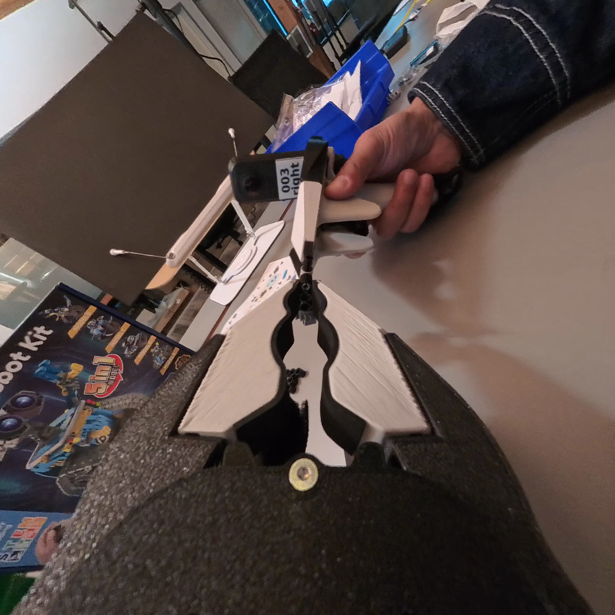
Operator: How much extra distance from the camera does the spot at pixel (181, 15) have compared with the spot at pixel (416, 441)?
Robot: 369.1 centimeters
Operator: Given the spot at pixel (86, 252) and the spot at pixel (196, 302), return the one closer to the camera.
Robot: the spot at pixel (86, 252)
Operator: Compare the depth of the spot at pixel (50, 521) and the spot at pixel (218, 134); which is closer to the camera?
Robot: the spot at pixel (50, 521)
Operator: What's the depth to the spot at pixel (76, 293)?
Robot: 34.9 centimeters
